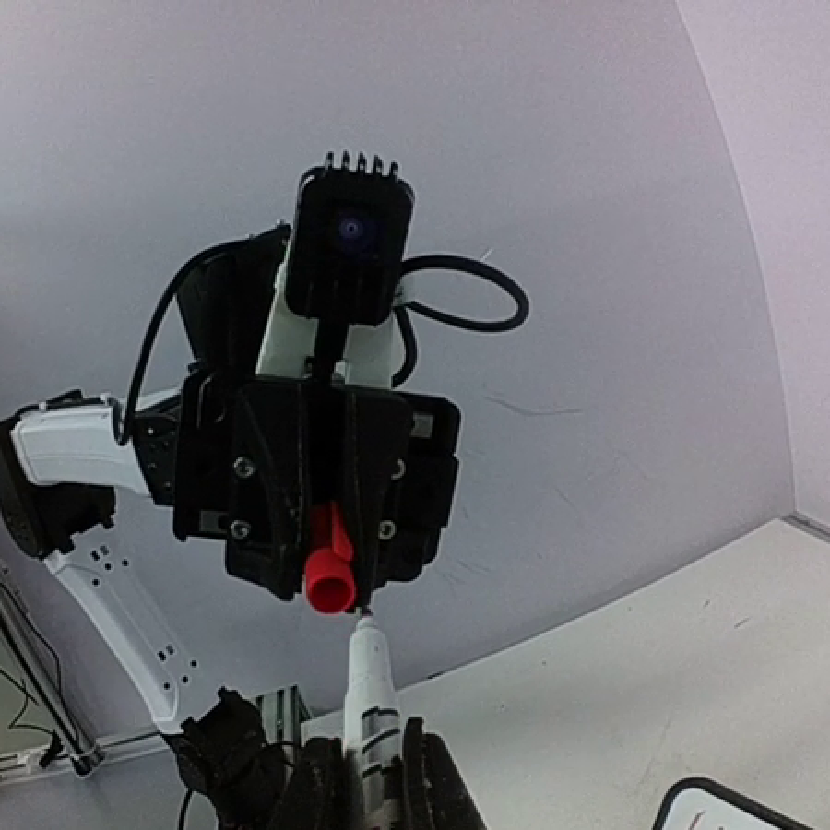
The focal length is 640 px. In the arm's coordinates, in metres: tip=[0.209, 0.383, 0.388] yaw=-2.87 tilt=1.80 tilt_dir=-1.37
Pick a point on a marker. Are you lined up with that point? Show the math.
Marker: at (373, 699)
Spot straight below the gripper: below the picture
Error right in the picture: about 0.000 m
Error up in the picture: about 0.010 m
Picture right, in the arm's axes = (cos(yaw), sin(yaw)) = (cos(-2.87), sin(-2.87)) = (-0.963, -0.268)
Picture up, in the arm's axes = (-sin(yaw), cos(yaw)) = (0.268, -0.963)
Move = error right * picture right + error up * picture up = 0.000 * (-0.963, -0.268) + 0.010 * (0.268, -0.963) = (0.003, -0.010) m
Target = tip + move = (0.209, 0.383) + (0.003, -0.010) = (0.212, 0.373) m
Distance to move = sqrt(0.003^2 + (-0.010)^2) = 0.010 m
Lined up (within 0.02 m)? 0.010 < 0.02, so yes
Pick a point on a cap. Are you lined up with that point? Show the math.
Cap: at (327, 569)
Spot straight below the gripper: below the picture
Error right in the picture: about -0.007 m
Error up in the picture: about 0.050 m
Picture right, in the arm's axes = (cos(yaw), sin(yaw)) = (cos(-2.87), sin(-2.87)) = (-0.963, -0.268)
Picture up, in the arm's axes = (-sin(yaw), cos(yaw)) = (0.268, -0.963)
Move = error right * picture right + error up * picture up = -0.007 * (-0.963, -0.268) + 0.050 * (0.268, -0.963) = (0.020, -0.046) m
Target = tip + move = (0.209, 0.383) + (0.020, -0.046) = (0.229, 0.337) m
Distance to move = sqrt(0.020^2 + (-0.046)^2) = 0.050 m
Lined up (within 0.02 m)? 0.050 >= 0.02, so no
